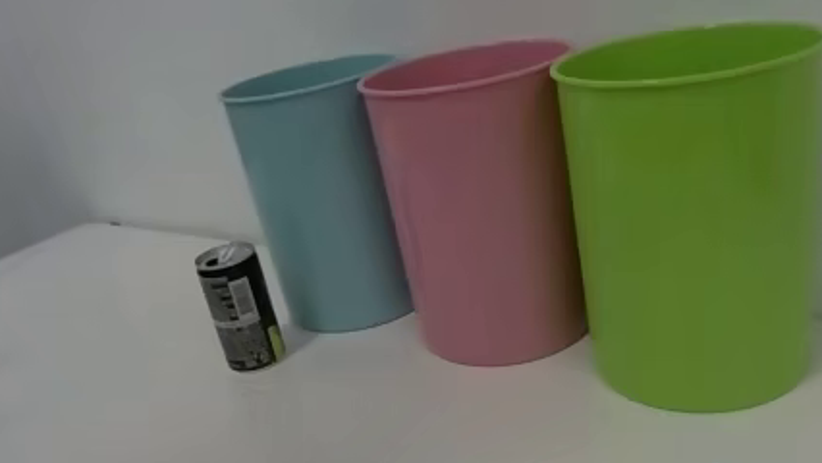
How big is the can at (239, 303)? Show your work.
True size: about 11.2 cm
Edge pixels: (220, 245), (261, 368)
Apparent size = sqrt((261 - 220)^2 + (368 - 245)^2) = 130 px
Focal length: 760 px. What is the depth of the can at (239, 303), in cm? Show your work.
Distance from the camera = focal length * true size / apparent size = 760 * 11.2 / 130 = 65.5 cm
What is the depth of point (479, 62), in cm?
60.8
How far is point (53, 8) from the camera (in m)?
0.929
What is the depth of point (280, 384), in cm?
63.5
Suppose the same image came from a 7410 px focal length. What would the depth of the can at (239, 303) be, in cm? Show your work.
Distance from the camera = focal length * true size / apparent size = 7410 * 11.2 / 130 = 638.4 cm
